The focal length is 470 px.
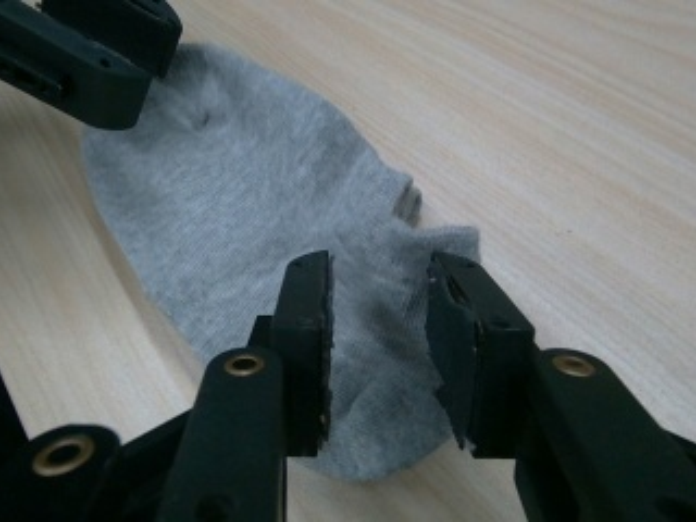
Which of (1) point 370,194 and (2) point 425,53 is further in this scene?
(2) point 425,53

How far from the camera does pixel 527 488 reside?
6.9cm

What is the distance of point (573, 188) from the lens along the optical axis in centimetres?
15.5

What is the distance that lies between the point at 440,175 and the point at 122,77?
0.338 feet

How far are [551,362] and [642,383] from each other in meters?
0.074

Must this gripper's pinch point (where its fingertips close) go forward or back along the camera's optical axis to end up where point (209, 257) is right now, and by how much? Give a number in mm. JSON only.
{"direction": "forward", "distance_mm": 43}

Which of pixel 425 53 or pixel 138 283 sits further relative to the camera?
pixel 425 53

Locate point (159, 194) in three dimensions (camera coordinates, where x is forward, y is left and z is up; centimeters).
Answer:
(17.0, 6.8, 2.4)

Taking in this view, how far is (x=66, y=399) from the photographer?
14.3cm

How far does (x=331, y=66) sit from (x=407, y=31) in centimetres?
3.7

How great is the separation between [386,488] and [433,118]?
0.128 metres

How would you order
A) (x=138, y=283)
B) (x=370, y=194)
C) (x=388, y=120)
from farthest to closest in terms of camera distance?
(x=388, y=120) → (x=138, y=283) → (x=370, y=194)

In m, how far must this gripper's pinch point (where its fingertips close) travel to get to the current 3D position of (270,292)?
0.041

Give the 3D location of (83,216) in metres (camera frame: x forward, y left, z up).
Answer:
(0.177, 0.101, 0.017)

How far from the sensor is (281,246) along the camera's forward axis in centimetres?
14.6

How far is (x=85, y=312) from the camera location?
15.7 centimetres

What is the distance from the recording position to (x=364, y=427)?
102mm

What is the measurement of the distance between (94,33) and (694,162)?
0.201 m

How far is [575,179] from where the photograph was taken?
0.514 ft

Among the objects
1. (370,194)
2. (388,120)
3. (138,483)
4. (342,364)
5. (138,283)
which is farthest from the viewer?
(388,120)

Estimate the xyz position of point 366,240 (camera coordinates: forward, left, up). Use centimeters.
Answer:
(12.9, -0.5, 0.6)

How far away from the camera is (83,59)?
12.6cm

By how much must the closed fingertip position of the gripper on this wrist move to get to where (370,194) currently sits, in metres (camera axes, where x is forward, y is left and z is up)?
(0.021, 0.000, 0.025)

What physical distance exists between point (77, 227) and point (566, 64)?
0.643 feet

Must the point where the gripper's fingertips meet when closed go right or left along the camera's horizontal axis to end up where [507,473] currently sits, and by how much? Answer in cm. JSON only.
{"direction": "right", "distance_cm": 3.3}

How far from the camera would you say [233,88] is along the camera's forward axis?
0.575ft

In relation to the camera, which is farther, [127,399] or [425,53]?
[425,53]
